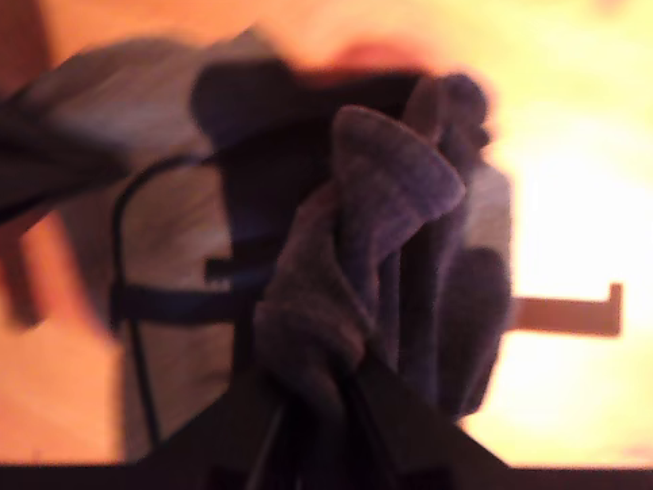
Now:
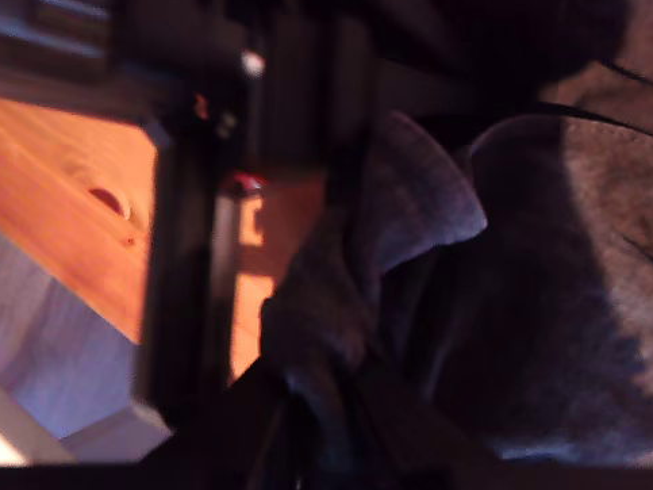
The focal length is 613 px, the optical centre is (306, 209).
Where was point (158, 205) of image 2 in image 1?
moved
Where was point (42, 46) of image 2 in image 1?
out of view
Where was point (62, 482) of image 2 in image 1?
on the gripper
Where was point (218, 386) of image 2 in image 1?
on the gripper
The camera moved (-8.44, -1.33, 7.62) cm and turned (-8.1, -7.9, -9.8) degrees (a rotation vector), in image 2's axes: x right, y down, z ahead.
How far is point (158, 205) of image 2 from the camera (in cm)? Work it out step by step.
Match in image 1: it moved, so can't triangulate
Depth ≈ 12.2 cm
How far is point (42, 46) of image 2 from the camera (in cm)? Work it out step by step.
Match in image 1: out of view, so can't triangulate
Depth ≈ 10.3 cm
